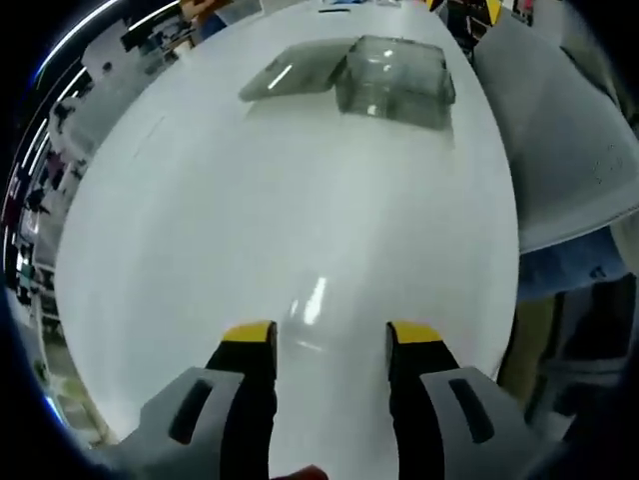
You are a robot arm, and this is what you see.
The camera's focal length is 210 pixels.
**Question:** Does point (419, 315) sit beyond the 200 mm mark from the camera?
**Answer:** No.

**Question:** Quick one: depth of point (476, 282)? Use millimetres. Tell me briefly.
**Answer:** I'd estimate 128 mm.

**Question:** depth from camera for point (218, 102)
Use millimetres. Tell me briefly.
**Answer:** Roughly 254 mm.

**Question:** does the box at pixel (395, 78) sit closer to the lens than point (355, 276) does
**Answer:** No.

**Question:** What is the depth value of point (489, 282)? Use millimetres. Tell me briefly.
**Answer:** Roughly 126 mm from the viewpoint.

